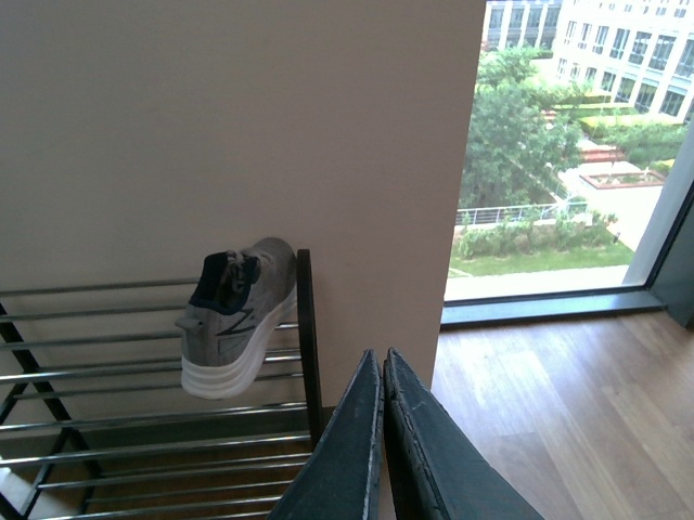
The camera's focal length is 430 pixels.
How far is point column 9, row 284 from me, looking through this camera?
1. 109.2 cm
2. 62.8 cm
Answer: 2. 62.8 cm
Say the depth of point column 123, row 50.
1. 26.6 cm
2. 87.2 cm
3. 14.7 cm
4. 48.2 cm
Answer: 4. 48.2 cm
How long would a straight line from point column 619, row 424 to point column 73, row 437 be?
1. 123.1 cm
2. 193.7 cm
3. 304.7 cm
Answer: 1. 123.1 cm
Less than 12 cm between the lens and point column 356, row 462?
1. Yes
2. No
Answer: 1. Yes
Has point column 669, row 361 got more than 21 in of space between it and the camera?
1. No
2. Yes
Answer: 2. Yes
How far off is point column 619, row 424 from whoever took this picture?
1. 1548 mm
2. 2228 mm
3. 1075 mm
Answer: 3. 1075 mm
